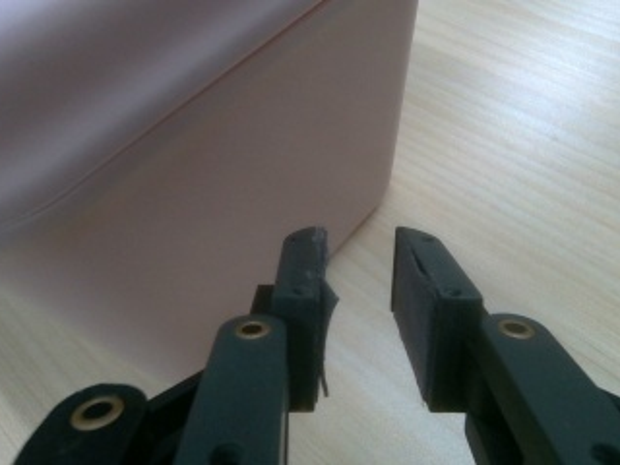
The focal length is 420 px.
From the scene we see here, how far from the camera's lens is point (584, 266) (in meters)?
0.194

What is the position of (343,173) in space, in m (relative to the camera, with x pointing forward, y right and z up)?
(0.169, 0.014, 0.024)

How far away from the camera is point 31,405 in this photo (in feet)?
0.603

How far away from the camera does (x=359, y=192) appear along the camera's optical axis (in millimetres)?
191

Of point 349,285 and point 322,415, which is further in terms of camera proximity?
point 349,285

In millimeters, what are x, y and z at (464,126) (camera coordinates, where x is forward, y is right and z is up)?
(248, 92, 63)

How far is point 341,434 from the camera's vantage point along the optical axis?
0.544ft

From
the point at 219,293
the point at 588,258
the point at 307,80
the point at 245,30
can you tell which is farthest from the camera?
the point at 588,258

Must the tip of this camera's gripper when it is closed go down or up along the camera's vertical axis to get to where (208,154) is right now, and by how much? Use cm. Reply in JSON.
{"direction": "up", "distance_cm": 2.2}

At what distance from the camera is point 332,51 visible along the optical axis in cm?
10.3

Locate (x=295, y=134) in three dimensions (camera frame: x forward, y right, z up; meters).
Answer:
(0.113, -0.004, 0.026)

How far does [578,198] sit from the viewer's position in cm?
21.4

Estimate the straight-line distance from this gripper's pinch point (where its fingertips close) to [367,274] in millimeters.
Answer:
92

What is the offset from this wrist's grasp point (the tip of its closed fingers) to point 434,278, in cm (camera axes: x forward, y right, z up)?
(-3.3, 1.2, -0.2)

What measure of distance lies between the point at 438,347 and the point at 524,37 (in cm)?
29.2

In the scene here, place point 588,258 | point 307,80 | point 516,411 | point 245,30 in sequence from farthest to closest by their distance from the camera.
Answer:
1. point 588,258
2. point 307,80
3. point 245,30
4. point 516,411

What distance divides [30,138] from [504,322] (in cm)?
7.8

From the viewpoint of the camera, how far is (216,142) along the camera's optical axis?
0.085 m

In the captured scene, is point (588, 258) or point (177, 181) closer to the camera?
point (177, 181)

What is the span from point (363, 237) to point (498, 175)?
0.084m

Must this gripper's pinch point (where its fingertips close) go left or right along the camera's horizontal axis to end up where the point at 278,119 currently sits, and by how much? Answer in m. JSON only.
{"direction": "left", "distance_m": 0.019}

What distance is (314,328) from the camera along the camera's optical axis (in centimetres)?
7.2

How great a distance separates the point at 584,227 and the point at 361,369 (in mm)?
132

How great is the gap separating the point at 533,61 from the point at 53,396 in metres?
0.331

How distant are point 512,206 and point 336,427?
140 mm

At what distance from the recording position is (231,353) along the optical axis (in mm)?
62
